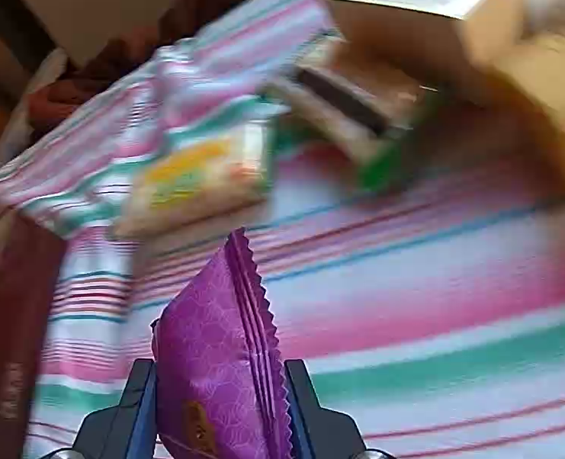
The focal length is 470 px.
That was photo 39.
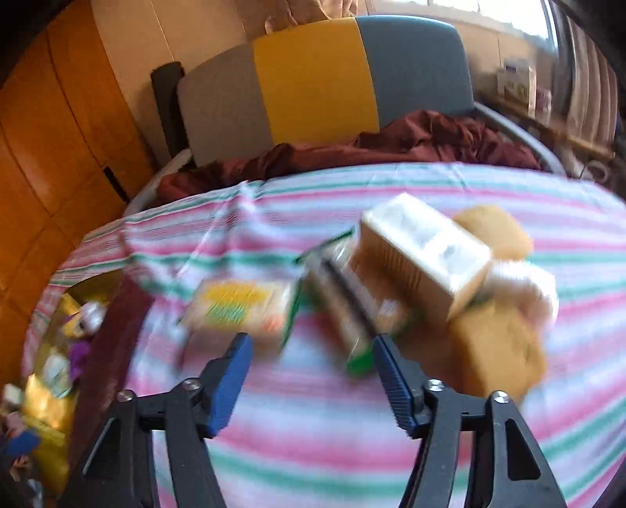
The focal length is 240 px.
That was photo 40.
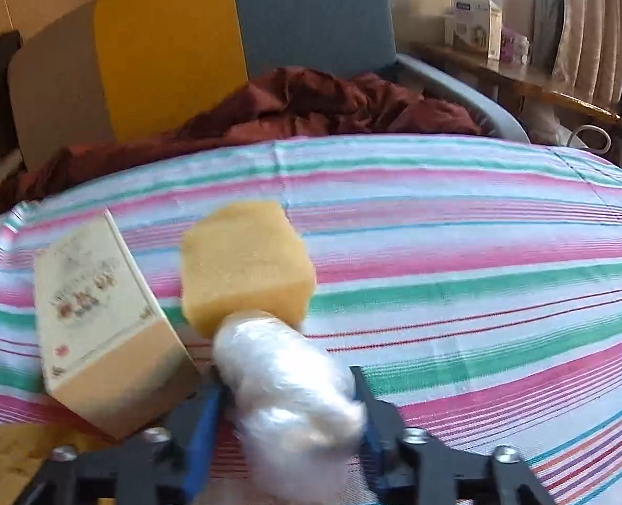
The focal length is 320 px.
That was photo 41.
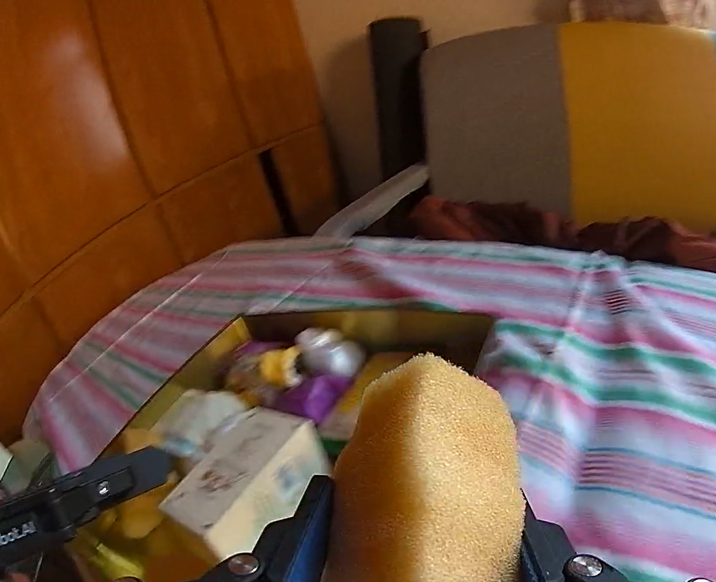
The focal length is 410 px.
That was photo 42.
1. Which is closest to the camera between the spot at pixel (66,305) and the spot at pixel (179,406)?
spot at pixel (179,406)
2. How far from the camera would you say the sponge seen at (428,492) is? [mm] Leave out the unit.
73
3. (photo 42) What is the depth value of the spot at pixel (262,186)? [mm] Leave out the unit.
1241
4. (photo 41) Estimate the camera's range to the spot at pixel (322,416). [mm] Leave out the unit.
79
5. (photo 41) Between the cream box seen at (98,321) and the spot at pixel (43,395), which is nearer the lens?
cream box seen at (98,321)
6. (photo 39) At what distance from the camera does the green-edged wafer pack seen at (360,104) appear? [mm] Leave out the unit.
204
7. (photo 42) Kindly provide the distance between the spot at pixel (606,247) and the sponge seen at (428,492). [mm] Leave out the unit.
465
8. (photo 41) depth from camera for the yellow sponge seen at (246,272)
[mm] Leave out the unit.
125
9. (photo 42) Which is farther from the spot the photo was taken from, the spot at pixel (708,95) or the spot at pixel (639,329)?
spot at pixel (708,95)
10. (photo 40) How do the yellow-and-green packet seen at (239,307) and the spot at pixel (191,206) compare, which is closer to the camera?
yellow-and-green packet seen at (239,307)
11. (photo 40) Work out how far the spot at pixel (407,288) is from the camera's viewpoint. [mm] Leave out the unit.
157
